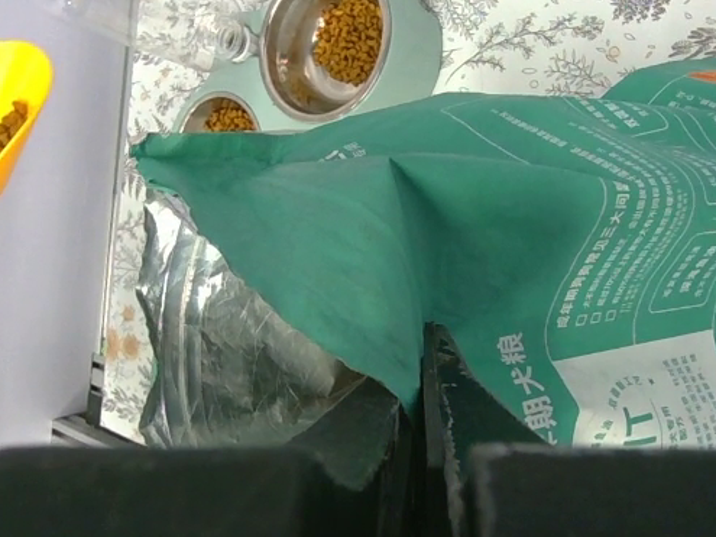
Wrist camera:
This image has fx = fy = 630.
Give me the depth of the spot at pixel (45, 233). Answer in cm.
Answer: 79.1 cm.
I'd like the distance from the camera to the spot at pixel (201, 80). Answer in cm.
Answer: 67.2 cm.
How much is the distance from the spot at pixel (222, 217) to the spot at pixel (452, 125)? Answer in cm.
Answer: 6.5 cm.
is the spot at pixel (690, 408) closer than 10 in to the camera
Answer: Yes.
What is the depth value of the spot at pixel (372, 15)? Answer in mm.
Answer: 523 mm.
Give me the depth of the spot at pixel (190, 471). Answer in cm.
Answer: 3.5 cm.
